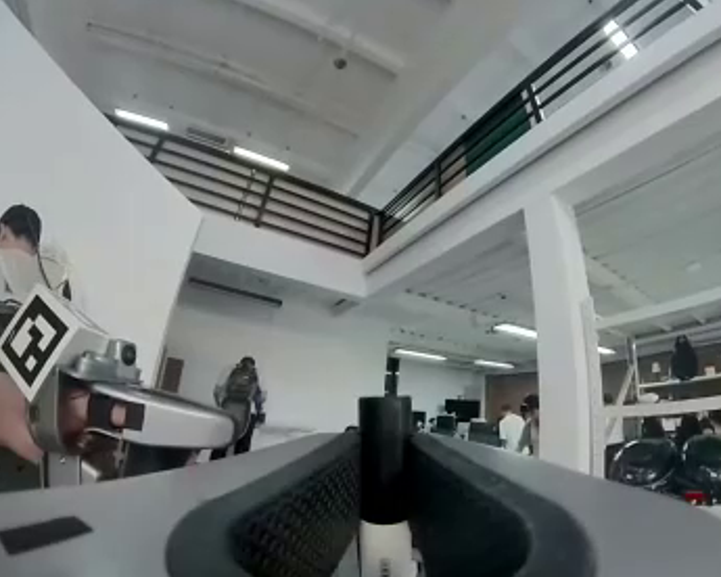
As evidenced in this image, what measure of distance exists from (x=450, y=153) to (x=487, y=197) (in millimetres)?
1011

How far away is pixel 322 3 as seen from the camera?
3.12 meters

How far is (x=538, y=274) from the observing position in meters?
1.58

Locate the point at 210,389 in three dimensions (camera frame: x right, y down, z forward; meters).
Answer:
(-1.816, 1.211, 3.568)

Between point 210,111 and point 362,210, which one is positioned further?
point 210,111

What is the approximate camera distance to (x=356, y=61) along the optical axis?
12.433 ft

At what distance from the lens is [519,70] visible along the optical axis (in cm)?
282.7

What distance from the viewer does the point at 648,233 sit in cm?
205.7

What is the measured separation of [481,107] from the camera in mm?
3383

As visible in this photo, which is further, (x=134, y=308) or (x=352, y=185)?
(x=352, y=185)

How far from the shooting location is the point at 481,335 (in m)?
4.78

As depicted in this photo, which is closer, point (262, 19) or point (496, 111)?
point (496, 111)

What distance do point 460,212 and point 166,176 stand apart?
3098mm

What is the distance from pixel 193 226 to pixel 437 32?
3.67 m

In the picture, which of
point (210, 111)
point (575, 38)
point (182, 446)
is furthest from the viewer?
point (210, 111)

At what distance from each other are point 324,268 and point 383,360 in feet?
6.06

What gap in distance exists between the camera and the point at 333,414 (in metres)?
4.12

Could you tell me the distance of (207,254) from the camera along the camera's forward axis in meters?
3.10

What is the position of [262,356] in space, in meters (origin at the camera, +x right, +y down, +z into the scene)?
(-1.255, 0.862, 3.938)

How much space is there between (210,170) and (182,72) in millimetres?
2513

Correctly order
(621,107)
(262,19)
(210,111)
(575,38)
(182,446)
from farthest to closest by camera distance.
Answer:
(210,111) > (262,19) > (575,38) > (621,107) > (182,446)

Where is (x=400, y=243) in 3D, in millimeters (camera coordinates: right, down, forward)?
(380, -434, 3015)

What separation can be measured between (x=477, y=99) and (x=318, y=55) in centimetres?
223.7
